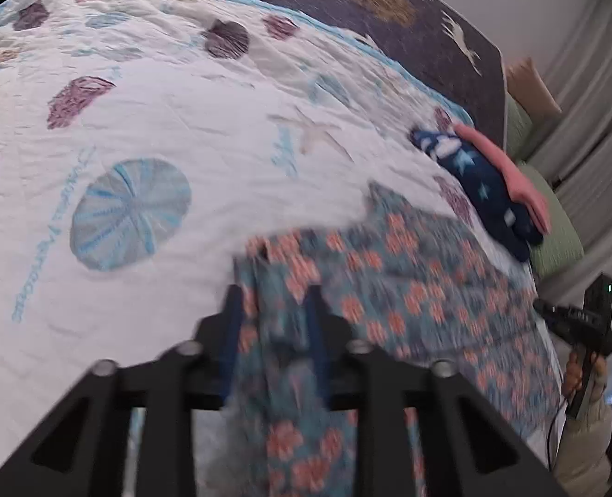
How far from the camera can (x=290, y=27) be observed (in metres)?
0.53

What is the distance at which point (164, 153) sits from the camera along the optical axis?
231 mm

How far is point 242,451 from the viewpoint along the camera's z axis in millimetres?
124

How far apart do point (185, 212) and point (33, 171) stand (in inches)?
8.04

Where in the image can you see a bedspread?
(175, 126)

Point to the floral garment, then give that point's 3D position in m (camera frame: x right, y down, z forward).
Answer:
[424,265], at (0.122, 0.019, 0.275)

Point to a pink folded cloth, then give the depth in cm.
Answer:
[512,167], 39.4 cm

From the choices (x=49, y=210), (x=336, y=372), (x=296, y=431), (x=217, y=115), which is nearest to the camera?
(x=336, y=372)

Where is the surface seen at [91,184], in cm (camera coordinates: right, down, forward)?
(-19.3, -5.5, 20.0)

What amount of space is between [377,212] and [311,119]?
16.4cm

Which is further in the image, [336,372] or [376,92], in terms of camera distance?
[376,92]

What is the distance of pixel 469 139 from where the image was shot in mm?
505

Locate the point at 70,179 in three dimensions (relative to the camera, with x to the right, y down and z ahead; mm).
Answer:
(-225, -62, 197)

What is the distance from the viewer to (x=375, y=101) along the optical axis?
0.62 m

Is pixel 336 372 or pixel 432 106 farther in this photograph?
pixel 432 106

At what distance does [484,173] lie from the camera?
0.43 m

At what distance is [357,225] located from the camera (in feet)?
0.84

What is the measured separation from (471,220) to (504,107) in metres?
1.03

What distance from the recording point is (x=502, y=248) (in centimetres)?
42.7

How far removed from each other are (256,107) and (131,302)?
262 mm
